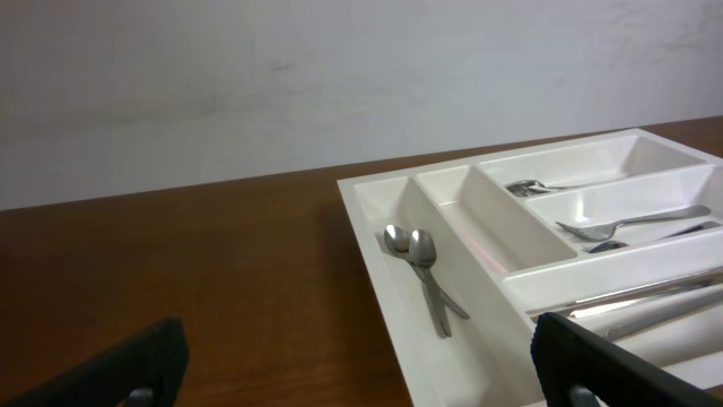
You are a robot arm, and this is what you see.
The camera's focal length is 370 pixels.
Question: left or right for the fork at [595, 233]
Answer: right

Question: For alignment with the metal spoon at [398, 236], would you move the gripper left or right?
Answer: right

Question: Suppose you drive the end effector forward by 30 inches. Would you still come up short of the metal spoon at [398, 236]?
Answer: no

Question: Is the fork at [595, 233] still farther away than 4 inches along the line the tool tip is pointing?
Answer: yes

